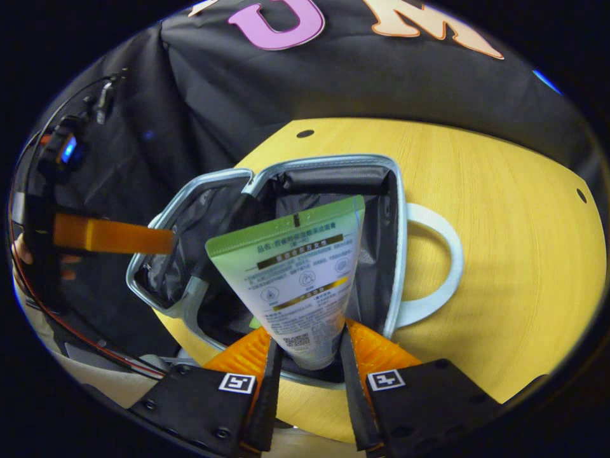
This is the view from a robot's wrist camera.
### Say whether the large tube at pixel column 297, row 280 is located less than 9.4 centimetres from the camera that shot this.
Yes

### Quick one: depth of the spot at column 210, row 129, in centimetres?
I'd estimate 76 centimetres.

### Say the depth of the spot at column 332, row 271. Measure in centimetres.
Maybe 7 centimetres.

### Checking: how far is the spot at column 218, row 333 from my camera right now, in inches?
Close to 8 inches.

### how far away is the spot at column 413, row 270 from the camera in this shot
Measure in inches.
Around 9 inches.

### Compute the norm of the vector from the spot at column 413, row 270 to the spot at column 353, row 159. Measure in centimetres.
Approximately 19 centimetres.

